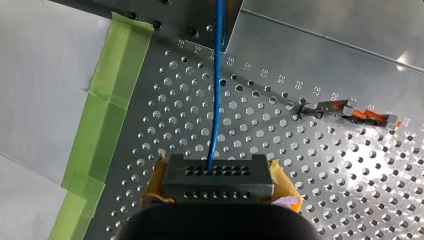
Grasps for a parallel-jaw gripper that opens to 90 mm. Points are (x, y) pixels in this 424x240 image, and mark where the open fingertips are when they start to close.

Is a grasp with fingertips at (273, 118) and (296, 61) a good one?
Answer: No

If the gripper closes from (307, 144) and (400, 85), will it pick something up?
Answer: Yes

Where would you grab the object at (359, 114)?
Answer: [[342, 136], [361, 92]]

